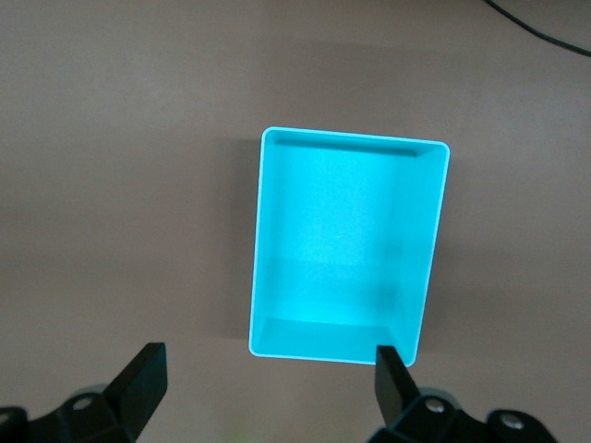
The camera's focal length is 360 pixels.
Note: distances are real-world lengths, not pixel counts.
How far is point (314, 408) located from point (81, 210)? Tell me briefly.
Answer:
As the crow flies, point (314, 408) to point (81, 210) is 52.4cm.
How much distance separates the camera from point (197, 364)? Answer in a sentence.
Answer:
Seen from the camera, point (197, 364) lies at a depth of 62.5cm.
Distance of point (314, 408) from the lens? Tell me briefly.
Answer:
The camera sees point (314, 408) at a depth of 64.0cm.
